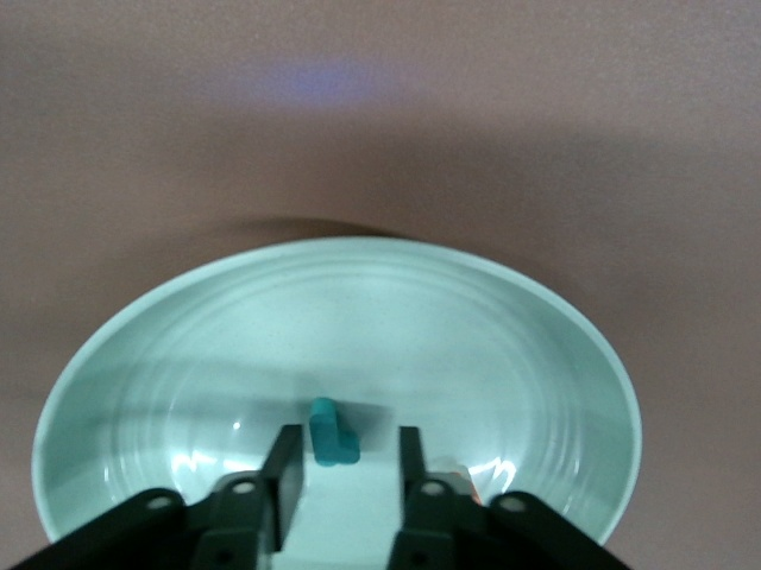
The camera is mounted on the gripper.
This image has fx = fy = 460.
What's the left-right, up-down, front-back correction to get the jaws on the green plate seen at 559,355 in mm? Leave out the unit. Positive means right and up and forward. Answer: [69, 38, -9]
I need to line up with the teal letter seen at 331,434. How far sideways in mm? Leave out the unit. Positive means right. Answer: -7
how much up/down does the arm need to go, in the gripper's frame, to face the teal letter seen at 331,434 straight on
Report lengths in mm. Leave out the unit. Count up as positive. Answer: 10
